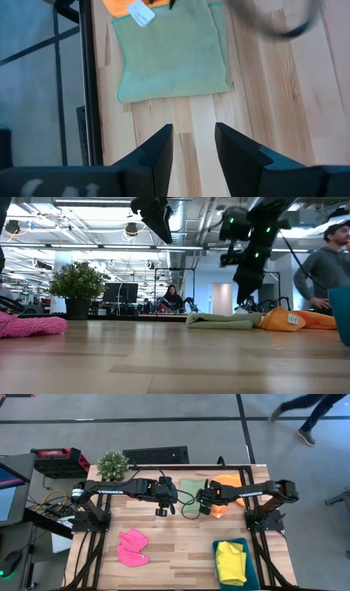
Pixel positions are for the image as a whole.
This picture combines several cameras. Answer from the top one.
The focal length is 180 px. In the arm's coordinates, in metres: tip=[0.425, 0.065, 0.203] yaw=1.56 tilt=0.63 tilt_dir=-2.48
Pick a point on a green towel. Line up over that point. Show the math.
Green towel: pixel (172, 54)
Spot straight below the gripper: (234, 126)
Gap right in the picture ≈ -0.110 m
Gap up in the picture ≈ 0.139 m
Picture right, in the arm's axes = (cos(yaw), sin(yaw)) = (cos(1.56), sin(1.56)) = (0.011, 1.000)
Picture up, in the arm's axes = (-sin(yaw), cos(yaw)) = (-1.000, 0.011)
Move = gap right × picture right + gap up × picture up = -0.110 × (0.011, 1.000) + 0.139 × (-1.000, 0.011) = (-0.140, -0.108) m
New position = tip + move = (0.425, 0.065) + (-0.140, -0.108) = (0.285, -0.043) m
Distance to move = √((-0.140)² + (-0.108)²) = 0.177 m
Lined up to begin with (within 0.02 m)? 0.177 ≥ 0.02, so no
